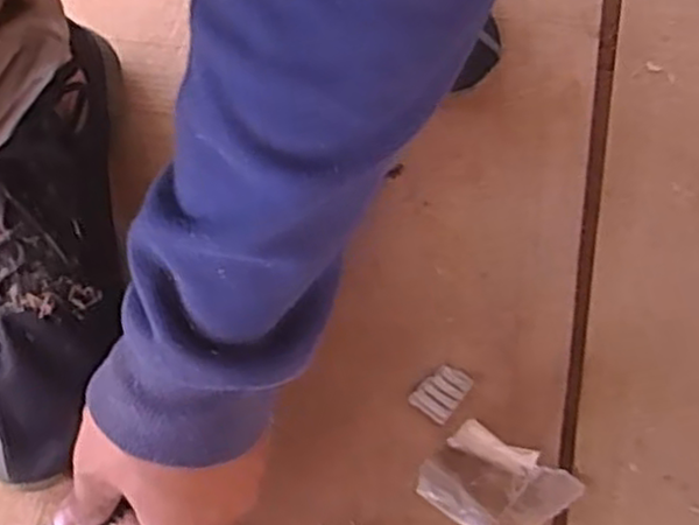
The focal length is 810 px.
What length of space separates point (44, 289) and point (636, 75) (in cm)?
38.4

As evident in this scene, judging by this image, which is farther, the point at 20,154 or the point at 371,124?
the point at 20,154

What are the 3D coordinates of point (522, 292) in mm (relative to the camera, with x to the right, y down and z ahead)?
(101, 17, 474)

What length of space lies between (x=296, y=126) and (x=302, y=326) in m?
0.113

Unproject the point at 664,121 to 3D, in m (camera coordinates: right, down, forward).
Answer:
(0.201, -0.089, 0.506)

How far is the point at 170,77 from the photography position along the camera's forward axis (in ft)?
1.652

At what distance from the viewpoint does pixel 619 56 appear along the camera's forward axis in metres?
0.534

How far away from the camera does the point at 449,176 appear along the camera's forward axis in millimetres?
520

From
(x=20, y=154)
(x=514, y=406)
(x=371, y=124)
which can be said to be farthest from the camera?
(x=514, y=406)

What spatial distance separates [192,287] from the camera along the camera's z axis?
11.69 inches

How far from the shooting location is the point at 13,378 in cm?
39.1

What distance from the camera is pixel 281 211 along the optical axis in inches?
10.52

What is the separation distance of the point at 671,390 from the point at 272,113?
293mm

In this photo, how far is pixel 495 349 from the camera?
461mm

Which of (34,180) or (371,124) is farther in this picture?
(34,180)

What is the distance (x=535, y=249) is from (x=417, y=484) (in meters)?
0.155

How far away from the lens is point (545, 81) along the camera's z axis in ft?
1.752

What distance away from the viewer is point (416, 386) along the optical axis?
0.457m

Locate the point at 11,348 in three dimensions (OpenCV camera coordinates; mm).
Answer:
(-159, 40, 394)

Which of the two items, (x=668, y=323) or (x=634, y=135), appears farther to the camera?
(x=634, y=135)

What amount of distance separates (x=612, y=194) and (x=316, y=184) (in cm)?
28.7

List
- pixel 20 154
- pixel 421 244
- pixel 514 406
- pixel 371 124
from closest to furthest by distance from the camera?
pixel 371 124
pixel 20 154
pixel 514 406
pixel 421 244

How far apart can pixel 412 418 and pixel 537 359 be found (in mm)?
76
